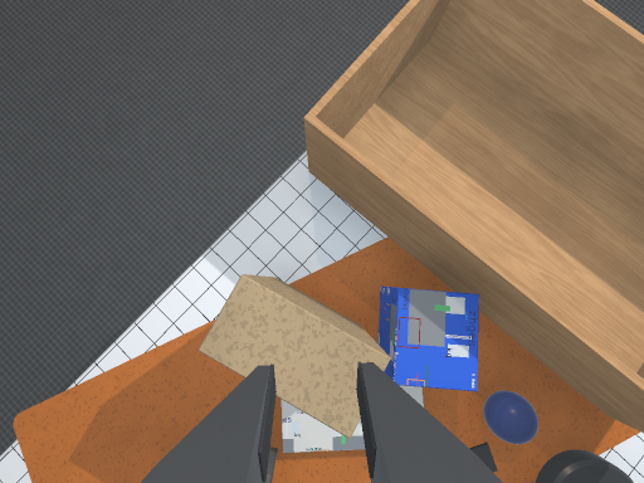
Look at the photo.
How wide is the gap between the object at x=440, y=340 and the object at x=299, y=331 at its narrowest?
Approximately 1.9 cm

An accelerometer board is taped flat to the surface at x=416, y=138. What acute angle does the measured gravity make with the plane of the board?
Approximately 90 degrees

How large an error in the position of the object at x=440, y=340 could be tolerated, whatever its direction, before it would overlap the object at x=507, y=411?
Approximately 4.4 cm

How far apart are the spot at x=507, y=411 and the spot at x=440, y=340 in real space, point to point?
Approximately 10.2 cm

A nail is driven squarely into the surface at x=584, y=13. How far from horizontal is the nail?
Approximately 0 degrees

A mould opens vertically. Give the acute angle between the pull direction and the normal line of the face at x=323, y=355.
Approximately 0 degrees

